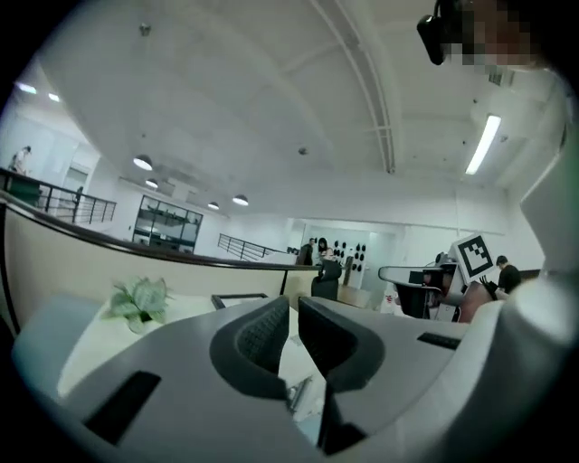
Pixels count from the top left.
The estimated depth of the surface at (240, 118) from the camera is 2.29 m.
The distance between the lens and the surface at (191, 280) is 0.58 m.
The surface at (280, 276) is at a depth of 1.08 m.
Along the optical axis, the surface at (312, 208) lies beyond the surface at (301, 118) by 1.61 m.
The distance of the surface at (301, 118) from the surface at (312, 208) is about 2.27 m.
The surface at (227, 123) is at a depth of 2.41 m.
